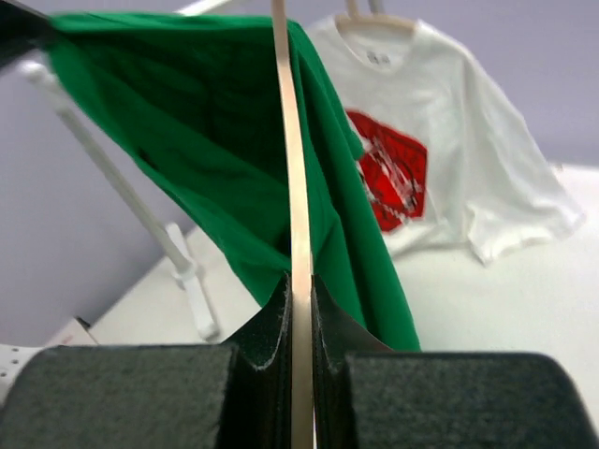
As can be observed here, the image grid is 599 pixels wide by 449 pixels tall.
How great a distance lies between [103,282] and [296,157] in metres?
0.81

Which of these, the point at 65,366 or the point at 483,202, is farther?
the point at 483,202

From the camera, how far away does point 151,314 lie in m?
0.72

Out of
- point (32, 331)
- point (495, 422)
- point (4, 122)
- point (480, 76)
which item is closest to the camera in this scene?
point (495, 422)

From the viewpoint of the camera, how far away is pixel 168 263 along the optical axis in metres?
0.82

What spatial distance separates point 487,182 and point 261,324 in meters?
0.52

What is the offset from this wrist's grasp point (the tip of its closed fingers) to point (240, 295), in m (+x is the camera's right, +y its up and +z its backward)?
(-0.121, -0.101, -0.525)

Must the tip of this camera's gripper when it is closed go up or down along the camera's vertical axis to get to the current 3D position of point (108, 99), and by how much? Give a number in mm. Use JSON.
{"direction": "up", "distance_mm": 104}

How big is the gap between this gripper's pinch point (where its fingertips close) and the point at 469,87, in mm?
412

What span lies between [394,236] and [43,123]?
2.145 ft

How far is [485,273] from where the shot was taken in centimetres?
53.4

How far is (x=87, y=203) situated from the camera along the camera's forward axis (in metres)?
0.74

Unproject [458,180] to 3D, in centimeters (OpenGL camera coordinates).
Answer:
(21.5, 7.1, -52.2)

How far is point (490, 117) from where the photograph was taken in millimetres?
460

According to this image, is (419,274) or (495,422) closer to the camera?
(495,422)

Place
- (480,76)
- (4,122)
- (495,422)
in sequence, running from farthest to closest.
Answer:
(4,122), (480,76), (495,422)

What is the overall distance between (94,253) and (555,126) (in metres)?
0.92

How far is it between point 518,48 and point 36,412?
2.375ft

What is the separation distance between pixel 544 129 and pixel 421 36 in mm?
332

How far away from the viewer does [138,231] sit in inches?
32.87

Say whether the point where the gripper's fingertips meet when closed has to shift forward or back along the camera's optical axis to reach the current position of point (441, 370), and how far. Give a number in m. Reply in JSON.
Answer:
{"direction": "back", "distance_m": 0.116}

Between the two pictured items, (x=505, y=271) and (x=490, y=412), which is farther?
(x=505, y=271)

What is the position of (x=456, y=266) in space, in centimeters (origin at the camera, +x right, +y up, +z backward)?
(22.8, -5.5, -55.9)

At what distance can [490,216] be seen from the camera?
1.826 feet

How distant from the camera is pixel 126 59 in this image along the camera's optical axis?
0.773 ft

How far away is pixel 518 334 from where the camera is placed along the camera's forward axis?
458 millimetres

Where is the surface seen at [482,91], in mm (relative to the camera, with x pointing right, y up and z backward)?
(214, 170, -445)
